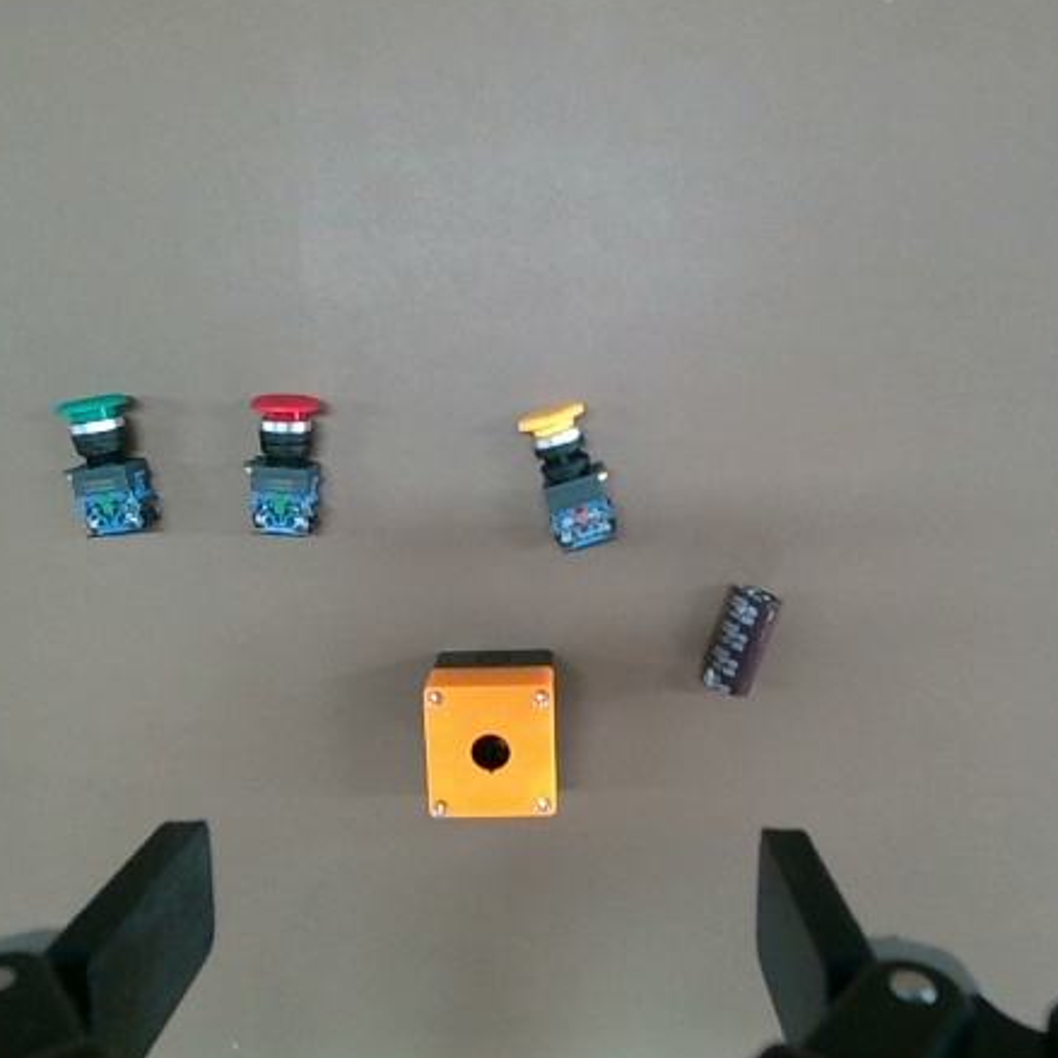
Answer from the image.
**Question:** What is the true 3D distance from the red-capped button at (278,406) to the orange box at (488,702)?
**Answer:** 20.2 centimetres

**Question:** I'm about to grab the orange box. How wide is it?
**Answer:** 7.1 centimetres

